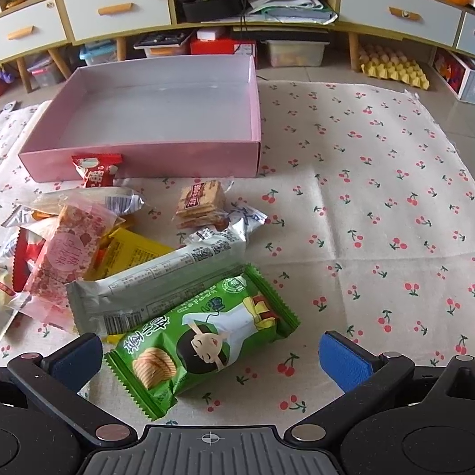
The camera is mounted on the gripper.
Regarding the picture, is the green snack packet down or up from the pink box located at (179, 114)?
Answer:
down
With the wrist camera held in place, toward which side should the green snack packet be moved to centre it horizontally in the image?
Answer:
right
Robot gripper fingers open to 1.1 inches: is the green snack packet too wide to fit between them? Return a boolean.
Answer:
true
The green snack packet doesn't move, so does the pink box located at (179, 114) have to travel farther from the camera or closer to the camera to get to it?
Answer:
closer
